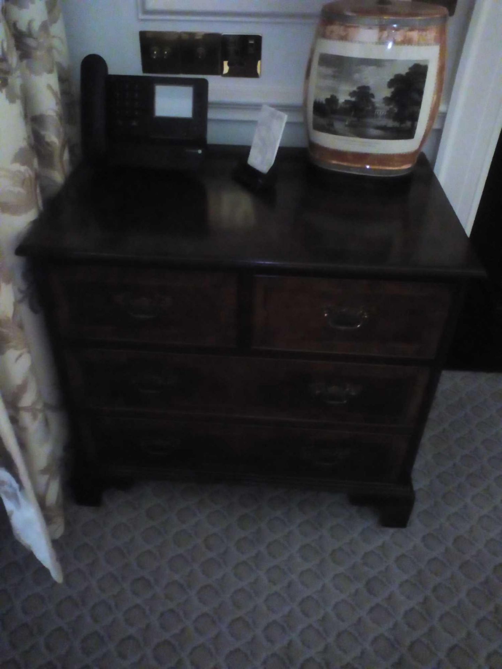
Could you work out the distance between the white card located at (266, 138) and the dark wood drawer located at (250, 386)?
0.47 meters

Let's figure out how wide the wooden chest of drawers located at (250, 326) is.
0.74 meters

will need to grip the white card located at (266, 138), how wide is it
0.05 meters

wondering how long the electrical socket plate located at (200, 53) is
0.24 meters

What is the true length of the dark wood drawer located at (250, 386), not its size in pixels?
0.66 meters

